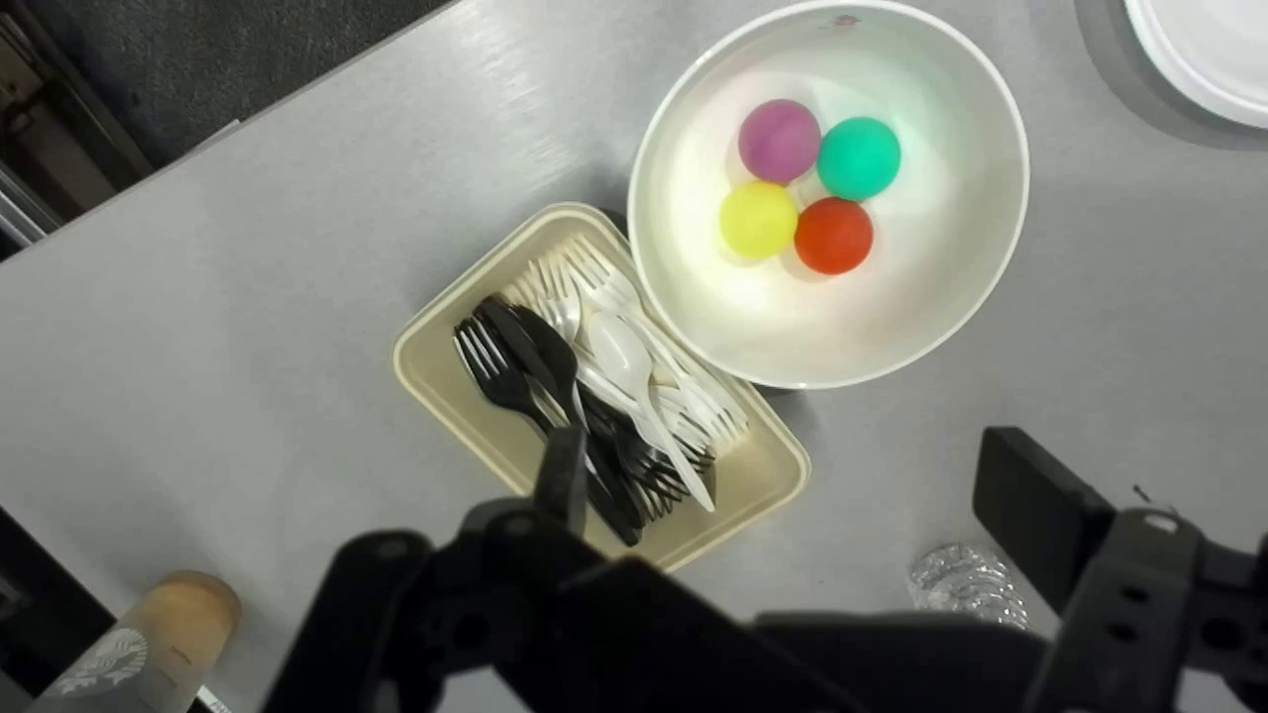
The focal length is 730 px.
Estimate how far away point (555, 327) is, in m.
0.426
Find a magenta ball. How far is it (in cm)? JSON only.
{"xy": [781, 142], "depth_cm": 34.4}
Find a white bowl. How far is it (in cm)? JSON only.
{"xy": [991, 199], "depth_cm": 33.6}
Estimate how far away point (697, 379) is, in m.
0.433
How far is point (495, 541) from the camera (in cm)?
11.2
